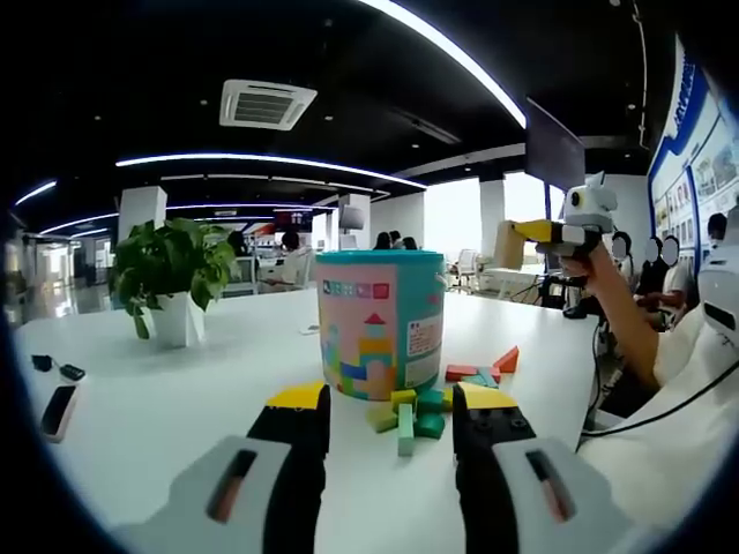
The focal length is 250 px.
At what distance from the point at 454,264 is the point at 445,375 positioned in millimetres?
4552

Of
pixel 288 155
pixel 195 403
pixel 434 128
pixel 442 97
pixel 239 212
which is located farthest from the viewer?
pixel 239 212

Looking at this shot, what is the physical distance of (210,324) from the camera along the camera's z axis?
0.58 metres

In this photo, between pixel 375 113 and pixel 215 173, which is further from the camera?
pixel 215 173

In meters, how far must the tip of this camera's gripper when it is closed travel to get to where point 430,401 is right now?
0.18

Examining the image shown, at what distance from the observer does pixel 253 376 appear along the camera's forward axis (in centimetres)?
34.7

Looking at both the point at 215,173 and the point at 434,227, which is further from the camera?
the point at 434,227

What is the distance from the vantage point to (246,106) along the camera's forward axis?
5.673 feet

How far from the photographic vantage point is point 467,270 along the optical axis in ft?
14.97

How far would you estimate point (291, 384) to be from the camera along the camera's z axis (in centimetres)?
34.1

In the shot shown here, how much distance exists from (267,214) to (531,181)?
666.6 cm

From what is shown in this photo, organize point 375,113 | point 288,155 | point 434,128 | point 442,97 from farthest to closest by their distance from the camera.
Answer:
1. point 288,155
2. point 434,128
3. point 375,113
4. point 442,97

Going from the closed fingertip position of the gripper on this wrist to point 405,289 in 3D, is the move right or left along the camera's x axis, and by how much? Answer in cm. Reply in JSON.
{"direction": "right", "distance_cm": 2.8}

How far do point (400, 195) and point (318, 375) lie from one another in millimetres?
6499

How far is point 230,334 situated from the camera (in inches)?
20.83

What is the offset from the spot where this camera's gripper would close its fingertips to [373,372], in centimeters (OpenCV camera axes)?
(-1.2, 7.0, 18.1)

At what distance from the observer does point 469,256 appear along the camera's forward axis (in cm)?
454.0

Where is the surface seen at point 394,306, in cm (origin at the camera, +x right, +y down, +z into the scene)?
(1.2, 3.1, 29.3)

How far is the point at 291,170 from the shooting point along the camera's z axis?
482.2cm

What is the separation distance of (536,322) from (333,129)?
3.87 m

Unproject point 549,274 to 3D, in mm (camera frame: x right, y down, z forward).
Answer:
(711, -29, 882)

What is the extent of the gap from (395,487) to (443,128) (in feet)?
13.79

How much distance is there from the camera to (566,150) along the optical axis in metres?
0.81

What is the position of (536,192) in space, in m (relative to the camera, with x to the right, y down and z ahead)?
(3.049, -1.784, 3.981)

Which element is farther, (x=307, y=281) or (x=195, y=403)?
(x=307, y=281)

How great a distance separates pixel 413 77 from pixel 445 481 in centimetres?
312.4

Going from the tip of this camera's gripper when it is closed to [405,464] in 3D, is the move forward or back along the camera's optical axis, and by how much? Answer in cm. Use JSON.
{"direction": "forward", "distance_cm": 6.9}
